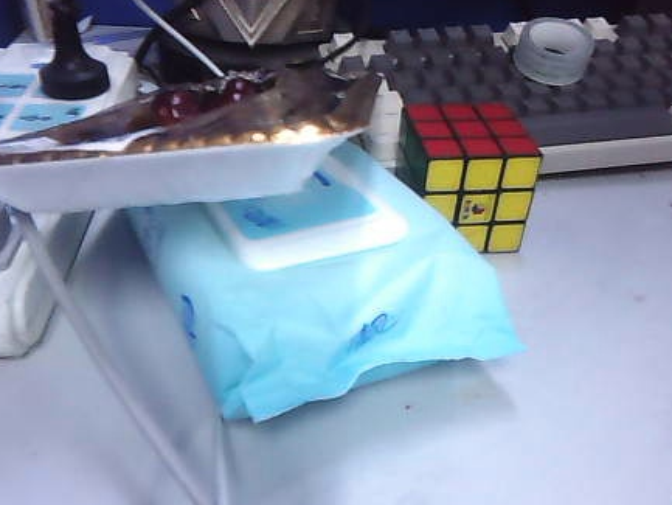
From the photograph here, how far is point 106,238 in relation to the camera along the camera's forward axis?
1.154 feet

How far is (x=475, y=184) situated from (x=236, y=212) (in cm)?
11.7

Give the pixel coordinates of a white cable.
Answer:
(120,397)

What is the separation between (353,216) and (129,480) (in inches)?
5.07

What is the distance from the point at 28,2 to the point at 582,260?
1.514 ft

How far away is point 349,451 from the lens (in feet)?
0.832

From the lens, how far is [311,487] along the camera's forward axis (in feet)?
0.791

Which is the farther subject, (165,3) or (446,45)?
(165,3)

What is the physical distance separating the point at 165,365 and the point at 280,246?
0.070m

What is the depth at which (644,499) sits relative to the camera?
242 mm

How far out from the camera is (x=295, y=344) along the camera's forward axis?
0.236 meters

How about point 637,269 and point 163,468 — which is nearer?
point 163,468

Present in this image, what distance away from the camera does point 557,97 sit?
417 mm

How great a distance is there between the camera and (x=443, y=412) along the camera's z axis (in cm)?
26.9

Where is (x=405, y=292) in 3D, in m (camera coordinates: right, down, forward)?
(0.025, 0.015, 0.256)

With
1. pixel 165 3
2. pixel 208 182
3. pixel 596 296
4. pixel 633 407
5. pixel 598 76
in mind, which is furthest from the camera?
pixel 165 3

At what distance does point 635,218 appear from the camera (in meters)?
0.381

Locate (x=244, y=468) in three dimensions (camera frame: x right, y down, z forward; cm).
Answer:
(-3.2, 7.6, 24.7)
